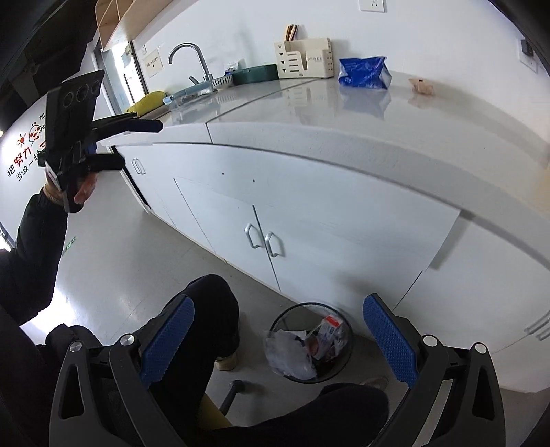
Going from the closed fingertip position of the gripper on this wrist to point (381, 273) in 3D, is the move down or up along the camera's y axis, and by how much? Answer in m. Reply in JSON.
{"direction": "down", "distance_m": 0.043}

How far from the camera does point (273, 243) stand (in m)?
0.591

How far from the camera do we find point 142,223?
1.516m

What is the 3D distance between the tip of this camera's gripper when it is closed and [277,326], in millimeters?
565

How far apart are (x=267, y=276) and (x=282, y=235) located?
13.33 inches

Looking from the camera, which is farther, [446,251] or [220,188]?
[220,188]

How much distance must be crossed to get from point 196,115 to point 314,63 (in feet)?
1.532

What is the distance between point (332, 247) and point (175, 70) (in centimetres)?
151.5

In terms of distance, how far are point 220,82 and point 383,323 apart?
1.017 m

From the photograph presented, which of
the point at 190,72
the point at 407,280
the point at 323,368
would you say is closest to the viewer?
the point at 407,280

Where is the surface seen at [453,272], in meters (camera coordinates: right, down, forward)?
(0.309, 0.064, 0.275)

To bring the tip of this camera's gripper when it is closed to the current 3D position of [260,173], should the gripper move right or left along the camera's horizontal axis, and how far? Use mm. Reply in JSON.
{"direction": "left", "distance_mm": 33}

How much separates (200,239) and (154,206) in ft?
1.711

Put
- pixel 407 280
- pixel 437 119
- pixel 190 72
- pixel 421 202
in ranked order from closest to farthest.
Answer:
pixel 421 202 → pixel 437 119 → pixel 407 280 → pixel 190 72

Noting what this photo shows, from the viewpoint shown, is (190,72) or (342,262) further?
(190,72)

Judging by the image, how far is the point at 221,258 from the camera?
1.129 meters

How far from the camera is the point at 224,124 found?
0.329 metres

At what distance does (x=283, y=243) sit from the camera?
0.559 metres

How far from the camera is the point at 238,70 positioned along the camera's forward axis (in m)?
0.732

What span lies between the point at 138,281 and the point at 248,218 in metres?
1.037

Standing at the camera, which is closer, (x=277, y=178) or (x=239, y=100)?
(x=277, y=178)

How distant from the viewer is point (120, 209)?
1.775 meters

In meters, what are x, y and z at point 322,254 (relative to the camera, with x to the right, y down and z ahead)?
(0.105, 0.042, 0.488)

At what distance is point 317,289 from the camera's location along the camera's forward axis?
2.143 ft

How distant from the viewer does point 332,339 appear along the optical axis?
23.67 inches

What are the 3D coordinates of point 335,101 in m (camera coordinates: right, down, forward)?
(0.111, -0.259, 0.340)

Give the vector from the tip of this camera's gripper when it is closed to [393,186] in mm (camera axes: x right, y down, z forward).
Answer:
(148, -100, 110)
